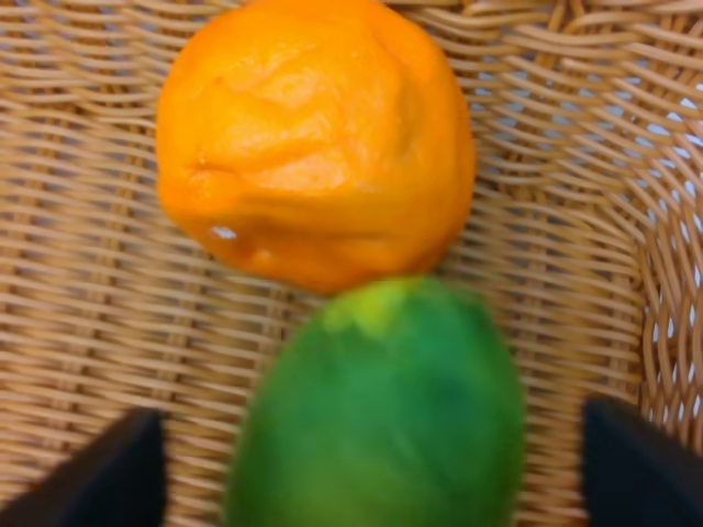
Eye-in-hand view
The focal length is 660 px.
Of the pair the spot at (46, 512) and the spot at (594, 456), the one farther out is the spot at (594, 456).
The spot at (567, 277) lies at roughly 221 mm from the camera.
By my estimate, the spot at (685, 393) is 198 mm from the camera.
In camera coordinates, the spot at (105, 452) has a depth of 99 mm.
